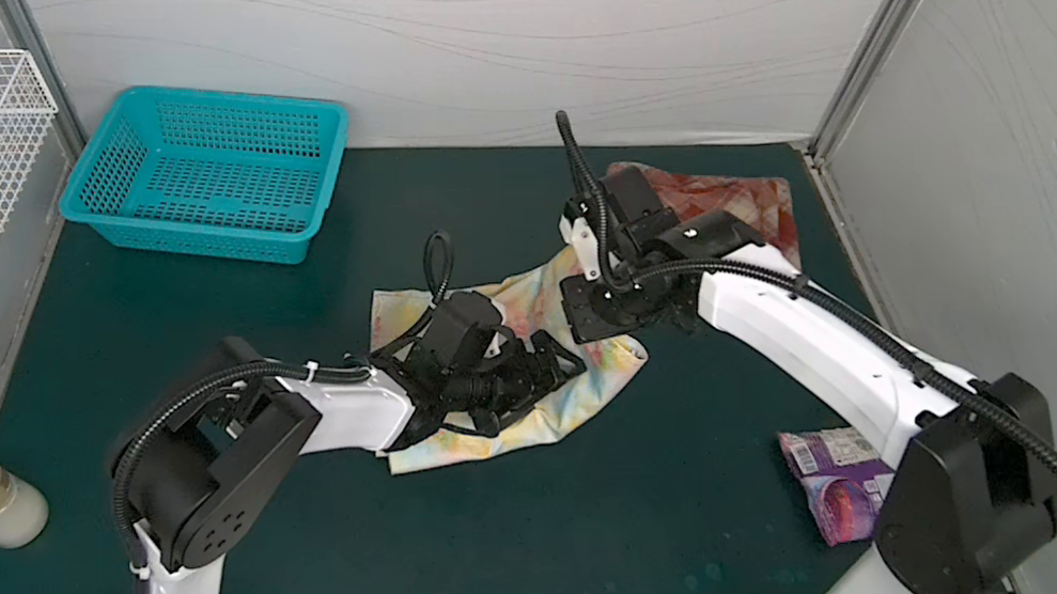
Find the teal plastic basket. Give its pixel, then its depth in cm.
(202, 174), 120.5 cm
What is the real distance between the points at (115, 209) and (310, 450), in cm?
73.1
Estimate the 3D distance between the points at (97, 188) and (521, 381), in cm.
65.9
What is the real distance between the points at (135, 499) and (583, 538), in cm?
54.4
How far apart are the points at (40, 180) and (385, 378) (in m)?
0.742
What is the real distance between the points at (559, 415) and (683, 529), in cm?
18.2
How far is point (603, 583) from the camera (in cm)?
83.0
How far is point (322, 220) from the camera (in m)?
1.028
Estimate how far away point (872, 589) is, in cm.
56.4
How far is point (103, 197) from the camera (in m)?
1.106
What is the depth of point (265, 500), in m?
0.514
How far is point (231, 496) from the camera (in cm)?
48.7
